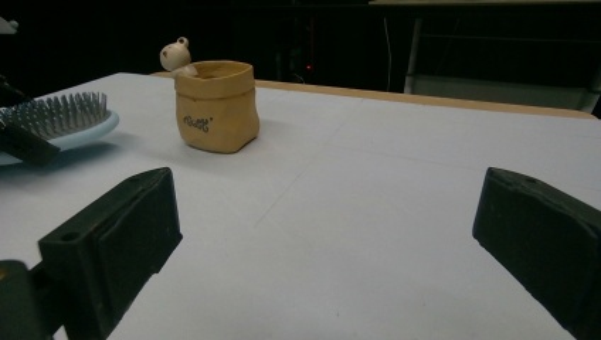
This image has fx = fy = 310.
the small tan pouch span across	3.1 in
